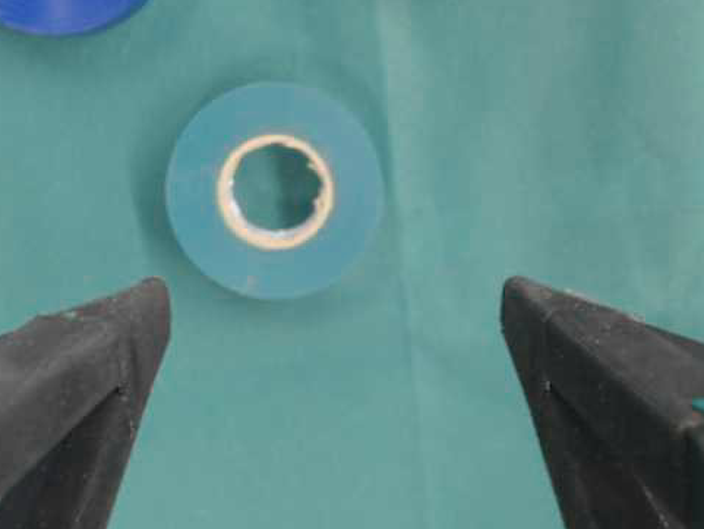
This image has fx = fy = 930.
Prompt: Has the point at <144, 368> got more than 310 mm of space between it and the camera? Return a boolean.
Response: false

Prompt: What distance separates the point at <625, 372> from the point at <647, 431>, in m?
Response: 0.009 m

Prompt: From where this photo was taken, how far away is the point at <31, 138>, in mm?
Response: 312 mm

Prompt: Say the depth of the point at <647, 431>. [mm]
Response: 109 mm

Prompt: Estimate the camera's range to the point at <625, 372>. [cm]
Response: 11.5 cm

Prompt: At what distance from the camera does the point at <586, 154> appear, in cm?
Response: 32.3 cm

